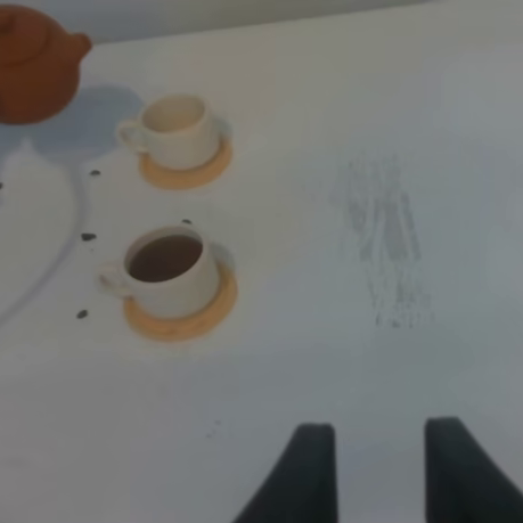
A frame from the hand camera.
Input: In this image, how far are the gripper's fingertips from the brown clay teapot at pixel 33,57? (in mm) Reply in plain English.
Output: The distance separating the brown clay teapot at pixel 33,57 from the fingertips is 407 millimeters.
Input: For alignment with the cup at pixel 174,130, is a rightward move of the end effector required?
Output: no
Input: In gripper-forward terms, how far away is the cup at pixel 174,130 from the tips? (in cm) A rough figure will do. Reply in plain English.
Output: Projected onto the approach axis, the distance from the fingertips to the cup at pixel 174,130 comes to 43 centimeters.
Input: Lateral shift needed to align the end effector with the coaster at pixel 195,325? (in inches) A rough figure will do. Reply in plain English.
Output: Taken left-right from the claw, the coaster at pixel 195,325 is located 4 inches to the left.
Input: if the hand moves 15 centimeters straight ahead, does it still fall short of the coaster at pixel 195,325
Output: yes
